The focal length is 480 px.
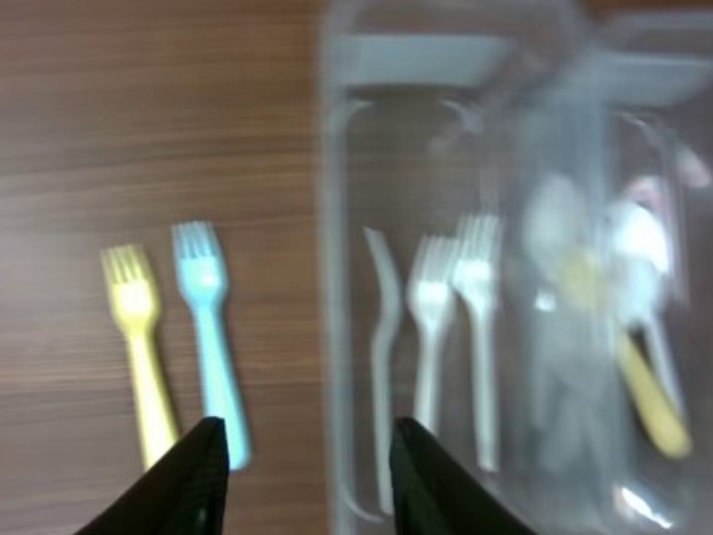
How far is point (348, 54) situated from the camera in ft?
0.929

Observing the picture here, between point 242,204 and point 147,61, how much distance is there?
11.7cm

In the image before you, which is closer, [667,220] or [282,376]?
[282,376]

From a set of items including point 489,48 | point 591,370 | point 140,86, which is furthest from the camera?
point 591,370

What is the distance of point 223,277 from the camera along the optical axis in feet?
1.026

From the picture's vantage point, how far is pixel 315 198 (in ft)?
1.070

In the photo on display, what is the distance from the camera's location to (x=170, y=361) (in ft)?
0.995

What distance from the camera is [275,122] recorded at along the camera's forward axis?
0.325m

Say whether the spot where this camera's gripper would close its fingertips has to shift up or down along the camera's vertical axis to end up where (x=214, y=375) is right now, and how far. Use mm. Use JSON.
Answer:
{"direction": "down", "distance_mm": 35}

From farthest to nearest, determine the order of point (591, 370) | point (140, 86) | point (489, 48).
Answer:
point (591, 370) > point (140, 86) > point (489, 48)

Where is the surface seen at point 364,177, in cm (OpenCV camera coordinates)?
(0.5, -6.1, 33.2)

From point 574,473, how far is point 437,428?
0.101 meters

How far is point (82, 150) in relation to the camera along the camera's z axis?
0.304 meters

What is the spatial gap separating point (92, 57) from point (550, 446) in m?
0.408

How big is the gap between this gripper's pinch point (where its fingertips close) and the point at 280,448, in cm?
23.6

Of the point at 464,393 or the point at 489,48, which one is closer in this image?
the point at 489,48

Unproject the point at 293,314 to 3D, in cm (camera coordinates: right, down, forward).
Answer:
(-4.3, 3.1, 31.8)

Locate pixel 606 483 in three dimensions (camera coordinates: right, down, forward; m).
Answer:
(0.171, 0.149, 0.344)

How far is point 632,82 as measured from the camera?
1.210ft

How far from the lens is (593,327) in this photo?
1.144 feet

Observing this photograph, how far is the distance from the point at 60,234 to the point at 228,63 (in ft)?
0.526

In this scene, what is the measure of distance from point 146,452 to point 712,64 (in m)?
0.488

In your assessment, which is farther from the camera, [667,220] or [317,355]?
[667,220]

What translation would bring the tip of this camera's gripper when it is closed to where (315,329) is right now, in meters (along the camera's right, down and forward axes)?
(-0.018, 0.007, 0.225)

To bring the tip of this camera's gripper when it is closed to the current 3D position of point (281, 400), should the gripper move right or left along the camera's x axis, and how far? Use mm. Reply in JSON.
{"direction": "left", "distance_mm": 40}

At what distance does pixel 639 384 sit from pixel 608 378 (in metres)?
0.023

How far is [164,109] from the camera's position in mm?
314
